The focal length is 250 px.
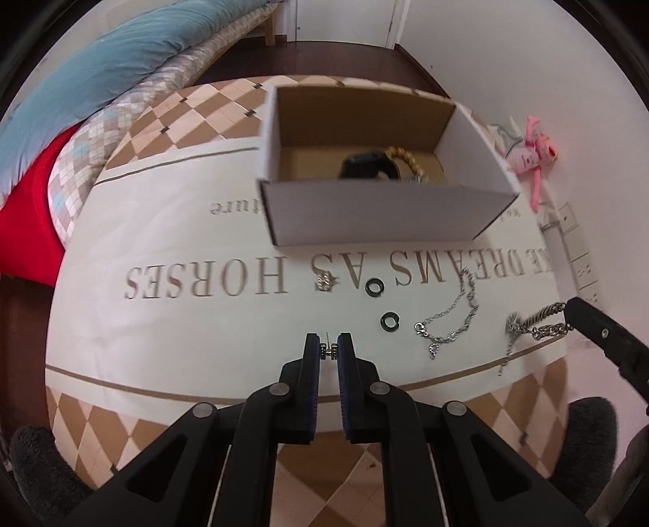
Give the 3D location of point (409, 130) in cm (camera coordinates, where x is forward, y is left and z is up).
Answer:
(21.6, -8.5, 15.0)

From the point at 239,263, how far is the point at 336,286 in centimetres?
7.5

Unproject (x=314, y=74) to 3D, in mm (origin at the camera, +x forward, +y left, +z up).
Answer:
(1128, 74, 1197)

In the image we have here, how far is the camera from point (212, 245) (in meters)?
0.184

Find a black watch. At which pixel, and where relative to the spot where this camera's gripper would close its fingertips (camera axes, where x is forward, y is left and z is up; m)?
(367, 164), offset (0.058, -0.034, 0.126)

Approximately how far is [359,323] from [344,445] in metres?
0.087

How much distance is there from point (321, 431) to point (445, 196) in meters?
0.172

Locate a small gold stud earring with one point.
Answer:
(327, 351)

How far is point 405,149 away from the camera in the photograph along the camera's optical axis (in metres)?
0.239

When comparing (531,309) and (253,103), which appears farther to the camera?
(253,103)

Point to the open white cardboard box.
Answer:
[377,219]

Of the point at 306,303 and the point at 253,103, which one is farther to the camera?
the point at 253,103

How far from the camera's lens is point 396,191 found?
133mm

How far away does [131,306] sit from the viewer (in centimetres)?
15.8

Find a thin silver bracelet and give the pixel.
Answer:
[454,320]

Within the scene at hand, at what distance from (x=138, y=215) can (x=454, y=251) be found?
30.1 cm

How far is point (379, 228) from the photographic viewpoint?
17.4 cm

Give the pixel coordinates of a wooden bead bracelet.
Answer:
(406,160)

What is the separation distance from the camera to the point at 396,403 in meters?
0.065

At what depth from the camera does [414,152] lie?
0.238 meters

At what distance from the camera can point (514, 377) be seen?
15.9 centimetres

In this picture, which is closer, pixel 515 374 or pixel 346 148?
pixel 515 374
